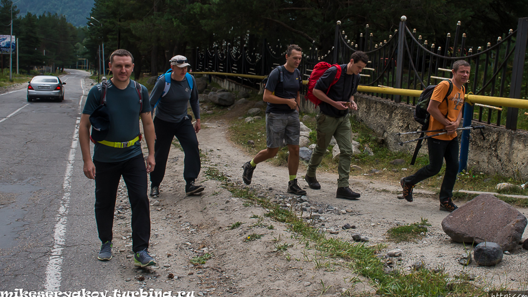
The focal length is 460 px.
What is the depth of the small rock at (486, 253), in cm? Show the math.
Endpoints: (473, 253), (502, 253)
True size ≈ 22.9 cm
Size in pixels = 502 - 473 = 29 px
Distance from the camera = focal length · true size / size in pixels = 460 · 22.9 / 29 = 363.2 cm
